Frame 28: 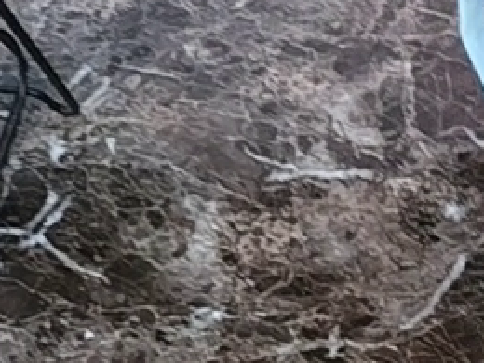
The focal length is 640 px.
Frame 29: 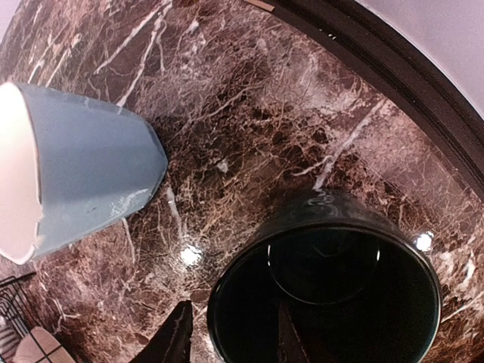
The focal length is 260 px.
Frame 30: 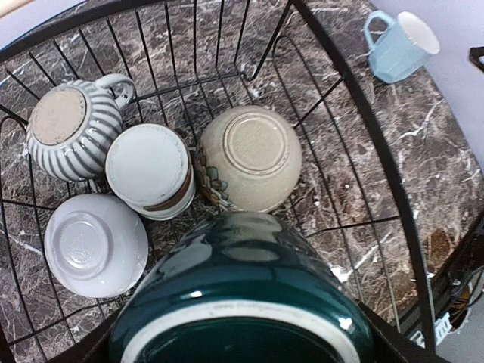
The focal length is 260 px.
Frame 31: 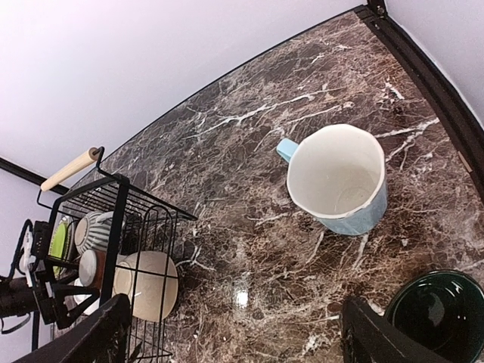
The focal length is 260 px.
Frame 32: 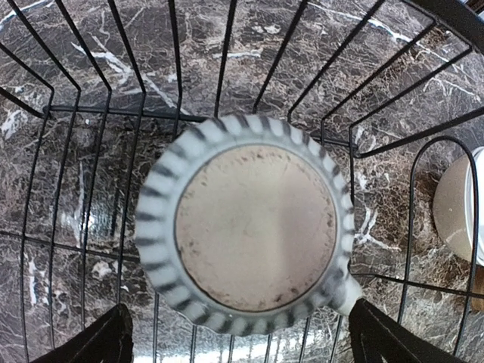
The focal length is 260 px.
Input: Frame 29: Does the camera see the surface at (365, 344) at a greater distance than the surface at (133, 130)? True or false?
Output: False
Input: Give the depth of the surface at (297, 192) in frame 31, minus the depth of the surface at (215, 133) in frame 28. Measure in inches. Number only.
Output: -3.8
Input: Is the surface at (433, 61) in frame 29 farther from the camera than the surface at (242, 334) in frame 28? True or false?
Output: False
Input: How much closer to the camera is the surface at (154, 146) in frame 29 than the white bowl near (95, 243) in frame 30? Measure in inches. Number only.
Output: 1.4
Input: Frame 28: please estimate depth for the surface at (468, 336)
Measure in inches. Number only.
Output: 9.9
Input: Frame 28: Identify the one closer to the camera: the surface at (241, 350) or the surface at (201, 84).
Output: surface at (241, 350)
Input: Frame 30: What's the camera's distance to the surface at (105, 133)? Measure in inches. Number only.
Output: 8.1
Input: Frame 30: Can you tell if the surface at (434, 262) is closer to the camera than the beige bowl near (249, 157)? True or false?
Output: False
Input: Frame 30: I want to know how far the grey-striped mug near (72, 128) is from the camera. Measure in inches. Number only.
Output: 7.3
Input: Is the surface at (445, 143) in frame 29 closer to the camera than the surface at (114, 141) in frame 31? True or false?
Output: True
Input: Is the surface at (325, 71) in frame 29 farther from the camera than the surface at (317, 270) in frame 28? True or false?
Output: False
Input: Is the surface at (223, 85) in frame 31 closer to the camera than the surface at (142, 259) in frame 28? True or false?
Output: False
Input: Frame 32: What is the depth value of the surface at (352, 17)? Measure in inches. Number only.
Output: 9.4
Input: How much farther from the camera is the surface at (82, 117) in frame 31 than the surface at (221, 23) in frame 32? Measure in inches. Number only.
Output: 16.0
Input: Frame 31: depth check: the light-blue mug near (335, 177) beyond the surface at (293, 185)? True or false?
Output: True
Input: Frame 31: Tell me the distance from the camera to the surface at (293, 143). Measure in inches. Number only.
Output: 9.4
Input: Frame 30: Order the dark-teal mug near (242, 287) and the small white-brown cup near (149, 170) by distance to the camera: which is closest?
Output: dark-teal mug
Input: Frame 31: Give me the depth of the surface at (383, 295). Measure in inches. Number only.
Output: 8.8
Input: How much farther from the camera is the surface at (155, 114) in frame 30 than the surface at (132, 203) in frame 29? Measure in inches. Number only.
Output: 6.4
